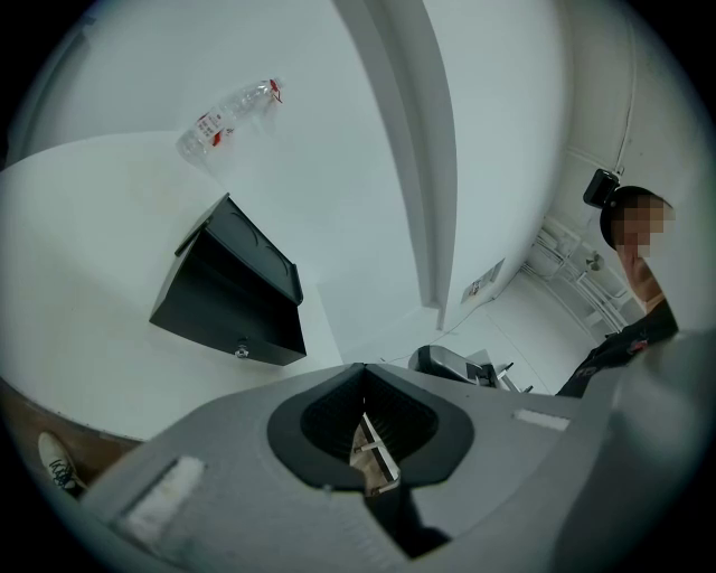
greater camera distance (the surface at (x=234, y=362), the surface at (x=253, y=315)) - the surface at (x=253, y=315)
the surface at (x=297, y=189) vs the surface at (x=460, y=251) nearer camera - the surface at (x=297, y=189)
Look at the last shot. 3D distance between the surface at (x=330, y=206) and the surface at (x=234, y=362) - 56.2 cm
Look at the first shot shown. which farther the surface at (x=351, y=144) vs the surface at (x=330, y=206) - the surface at (x=330, y=206)
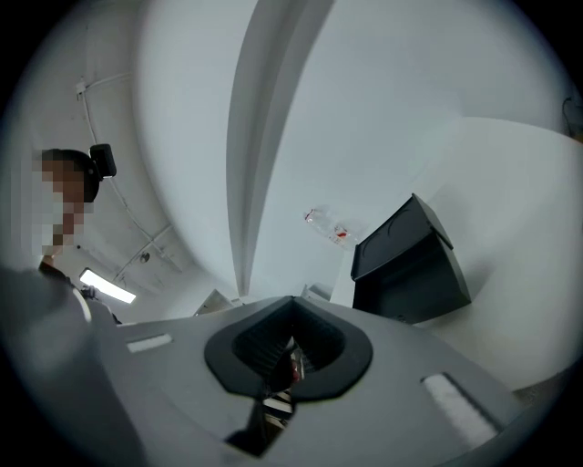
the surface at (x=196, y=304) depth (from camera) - 222.4 cm
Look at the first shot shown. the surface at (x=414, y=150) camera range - 52.6 cm
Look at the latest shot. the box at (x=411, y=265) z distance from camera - 23.9 cm
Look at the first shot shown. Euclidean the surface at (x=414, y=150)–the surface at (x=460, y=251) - 55.0 cm
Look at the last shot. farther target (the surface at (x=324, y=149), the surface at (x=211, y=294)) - the surface at (x=211, y=294)
